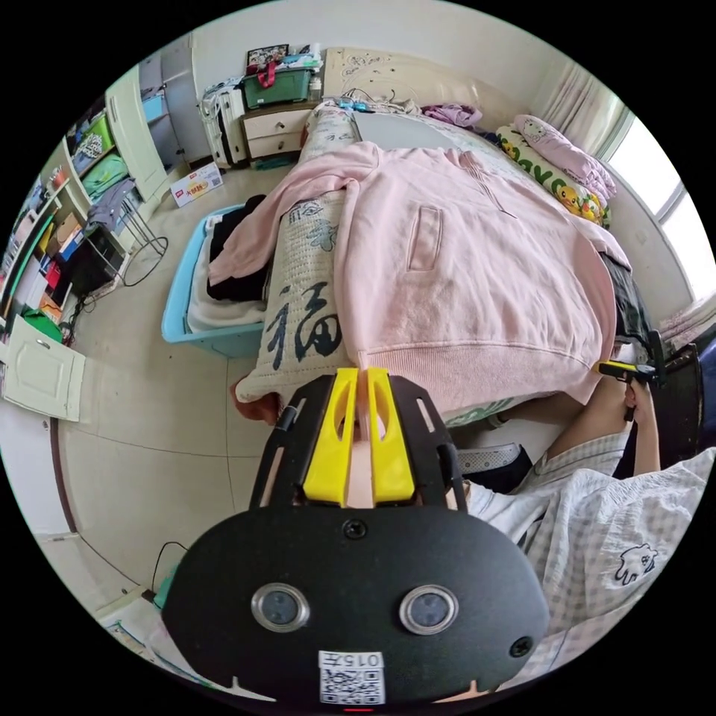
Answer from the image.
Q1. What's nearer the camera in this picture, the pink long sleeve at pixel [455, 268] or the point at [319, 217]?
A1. the pink long sleeve at pixel [455, 268]

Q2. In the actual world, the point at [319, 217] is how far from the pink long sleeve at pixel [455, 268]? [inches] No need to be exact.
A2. about 10 inches

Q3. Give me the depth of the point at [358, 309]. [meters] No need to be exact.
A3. about 0.24 meters

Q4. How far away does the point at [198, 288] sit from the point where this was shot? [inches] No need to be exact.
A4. about 22 inches

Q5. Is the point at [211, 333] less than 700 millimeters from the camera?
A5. yes

